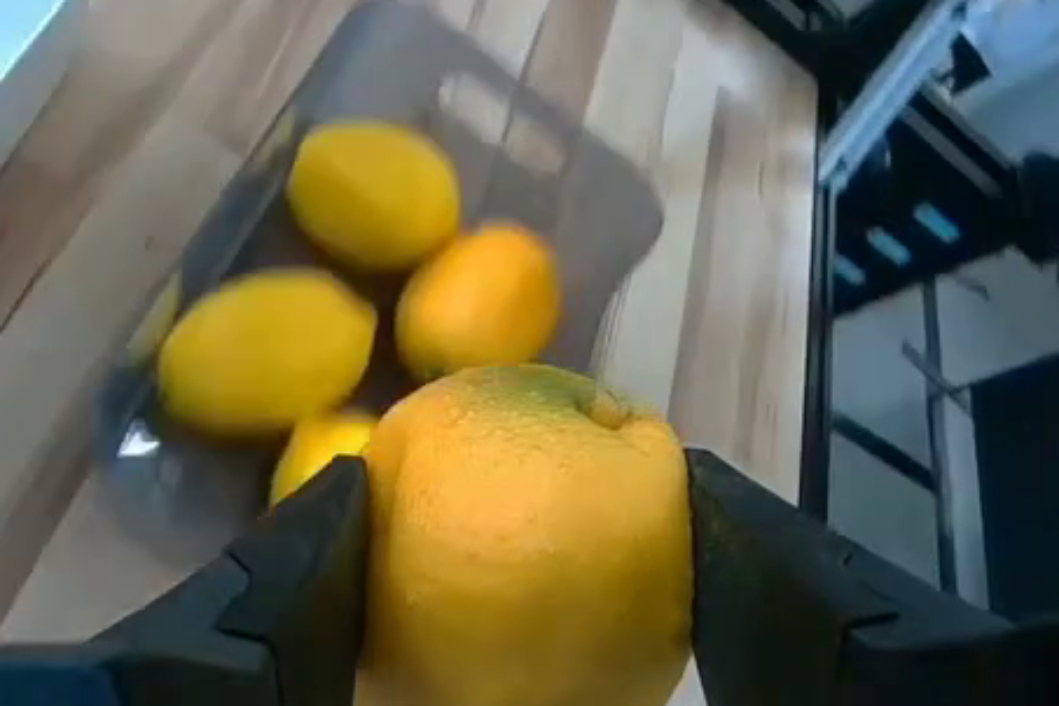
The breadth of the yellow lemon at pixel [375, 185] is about 6.5 cm.
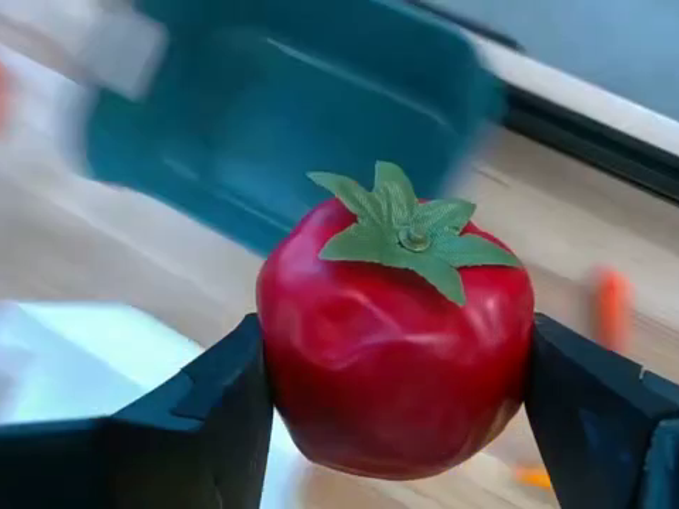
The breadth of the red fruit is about 5.4 cm.
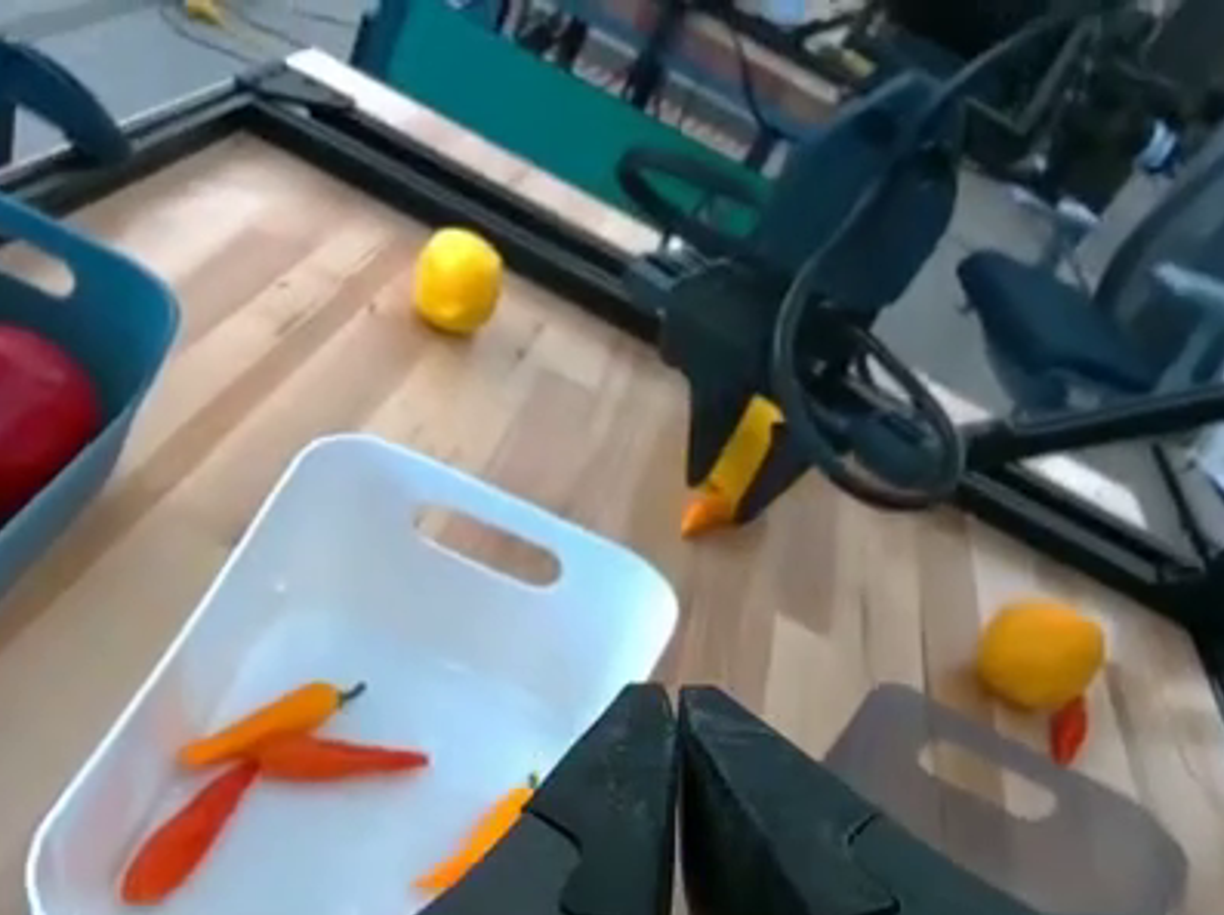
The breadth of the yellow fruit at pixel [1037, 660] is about 5.8 cm.
